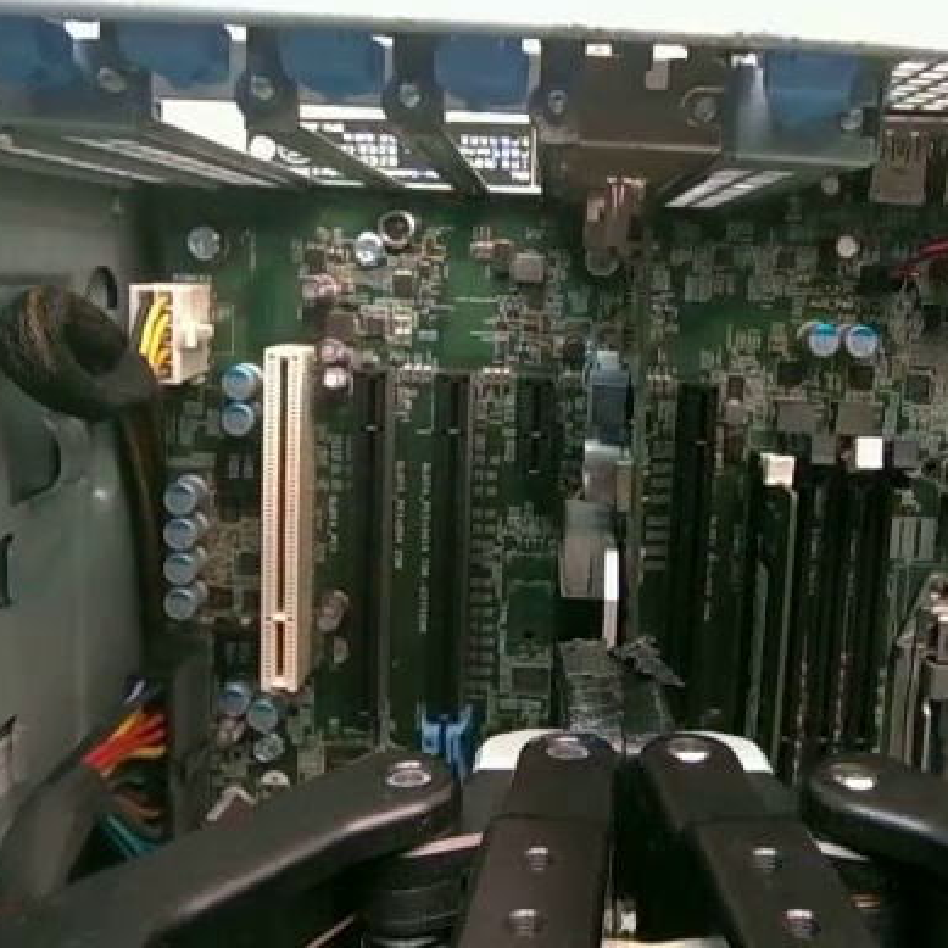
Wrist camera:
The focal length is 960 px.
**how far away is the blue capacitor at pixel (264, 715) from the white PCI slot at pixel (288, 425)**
7.7 centimeters

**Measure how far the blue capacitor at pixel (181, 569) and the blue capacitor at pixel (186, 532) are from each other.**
1.0 centimeters

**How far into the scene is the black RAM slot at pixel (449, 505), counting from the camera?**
24.5 centimeters

